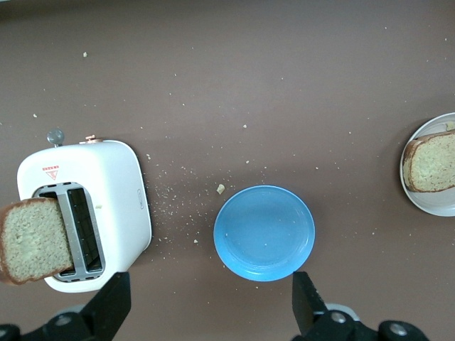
* **fingertips → the slice seen at (35, 253):** 31.2 centimeters.
* **the toaster vs the blue plate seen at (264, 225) closer to fingers:** The toaster.
